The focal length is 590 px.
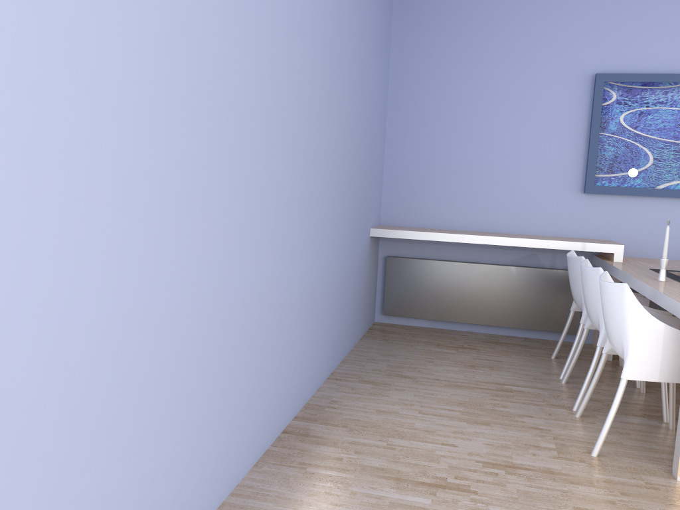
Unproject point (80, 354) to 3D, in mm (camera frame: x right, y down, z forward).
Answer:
(-568, 218, 1286)

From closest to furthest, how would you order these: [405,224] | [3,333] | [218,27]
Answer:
[3,333]
[218,27]
[405,224]

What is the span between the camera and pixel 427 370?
3.81 metres

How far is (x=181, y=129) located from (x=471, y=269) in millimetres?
3529

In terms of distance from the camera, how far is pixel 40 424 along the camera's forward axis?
1184mm

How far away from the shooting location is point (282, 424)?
9.03 ft

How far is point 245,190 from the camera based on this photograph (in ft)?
6.93

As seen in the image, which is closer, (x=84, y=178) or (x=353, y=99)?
(x=84, y=178)

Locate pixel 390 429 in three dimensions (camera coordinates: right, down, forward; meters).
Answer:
(0.24, 0.84, 2.84)

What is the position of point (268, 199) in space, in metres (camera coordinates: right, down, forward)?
(-0.28, -0.22, 2.35)

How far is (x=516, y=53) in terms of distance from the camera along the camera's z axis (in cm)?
463

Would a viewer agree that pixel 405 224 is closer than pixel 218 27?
No

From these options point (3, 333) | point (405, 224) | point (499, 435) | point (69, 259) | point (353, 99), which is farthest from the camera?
point (405, 224)

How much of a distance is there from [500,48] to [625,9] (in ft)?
3.04

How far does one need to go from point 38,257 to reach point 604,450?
257 cm

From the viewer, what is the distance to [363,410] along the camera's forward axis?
3.07 metres

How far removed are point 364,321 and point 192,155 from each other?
10.1 feet

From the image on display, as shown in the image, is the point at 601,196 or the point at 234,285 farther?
the point at 601,196

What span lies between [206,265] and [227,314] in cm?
26

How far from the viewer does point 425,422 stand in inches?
116

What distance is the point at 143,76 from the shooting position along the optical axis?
1.44m

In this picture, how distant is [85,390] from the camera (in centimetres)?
132

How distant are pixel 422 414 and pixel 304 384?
63cm
